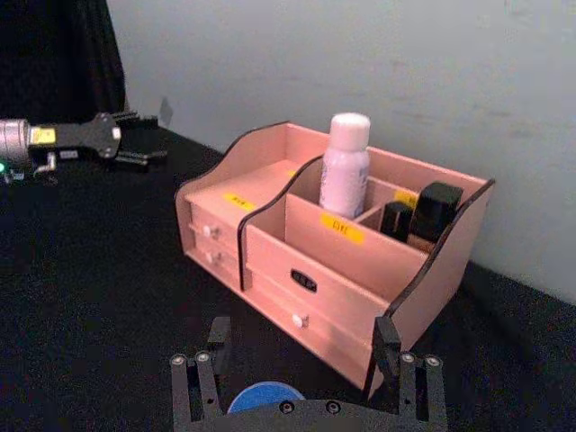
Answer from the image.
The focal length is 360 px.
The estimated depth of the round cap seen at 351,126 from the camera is 310 millimetres.
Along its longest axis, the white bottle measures 97 millimetres.
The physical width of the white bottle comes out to 42 millimetres.
